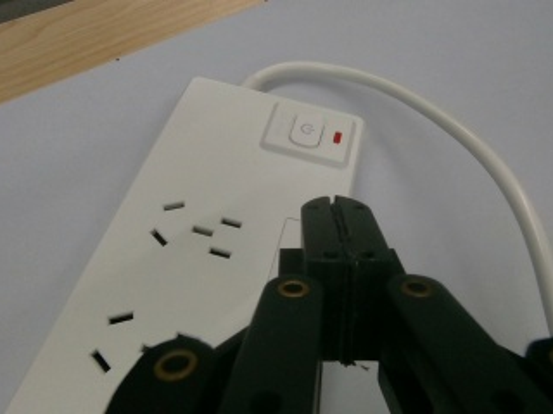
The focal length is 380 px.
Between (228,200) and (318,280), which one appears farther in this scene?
(228,200)

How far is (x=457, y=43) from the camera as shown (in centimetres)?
24.1

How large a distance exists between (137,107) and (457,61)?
0.195 m

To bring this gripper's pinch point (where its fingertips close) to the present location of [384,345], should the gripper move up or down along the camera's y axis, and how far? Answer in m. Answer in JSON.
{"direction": "down", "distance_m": 0.021}

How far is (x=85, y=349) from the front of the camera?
0.393 ft

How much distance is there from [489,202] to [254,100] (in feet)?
0.414

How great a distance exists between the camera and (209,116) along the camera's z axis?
16.7cm

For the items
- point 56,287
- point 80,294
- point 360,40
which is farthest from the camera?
point 360,40

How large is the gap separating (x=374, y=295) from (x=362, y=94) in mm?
163

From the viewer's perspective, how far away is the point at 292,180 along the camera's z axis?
154mm

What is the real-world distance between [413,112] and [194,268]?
15.1 cm

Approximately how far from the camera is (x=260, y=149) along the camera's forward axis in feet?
0.526

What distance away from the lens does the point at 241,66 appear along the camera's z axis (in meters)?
0.219

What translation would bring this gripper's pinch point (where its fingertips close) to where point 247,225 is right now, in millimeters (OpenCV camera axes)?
(-26, -1, 30)

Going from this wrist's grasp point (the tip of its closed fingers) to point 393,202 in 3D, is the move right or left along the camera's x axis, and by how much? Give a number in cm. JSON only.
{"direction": "right", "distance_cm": 4.2}

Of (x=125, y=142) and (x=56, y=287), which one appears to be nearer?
(x=56, y=287)

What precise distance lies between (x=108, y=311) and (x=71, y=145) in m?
0.099

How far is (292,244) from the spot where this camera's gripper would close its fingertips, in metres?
0.030

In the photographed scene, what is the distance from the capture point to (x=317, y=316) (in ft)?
0.209

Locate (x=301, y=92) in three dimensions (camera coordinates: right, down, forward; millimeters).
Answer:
(14, -65, 212)

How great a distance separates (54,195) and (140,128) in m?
0.051

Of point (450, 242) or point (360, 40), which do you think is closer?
point (450, 242)

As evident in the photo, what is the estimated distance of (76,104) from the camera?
199mm

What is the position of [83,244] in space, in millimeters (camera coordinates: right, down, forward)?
(-82, 16, 163)

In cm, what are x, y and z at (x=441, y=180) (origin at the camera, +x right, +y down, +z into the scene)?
(8.4, -1.4, 18.8)

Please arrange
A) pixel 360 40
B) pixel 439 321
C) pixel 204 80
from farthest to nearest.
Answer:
pixel 360 40 > pixel 204 80 > pixel 439 321

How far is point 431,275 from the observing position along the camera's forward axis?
163 millimetres
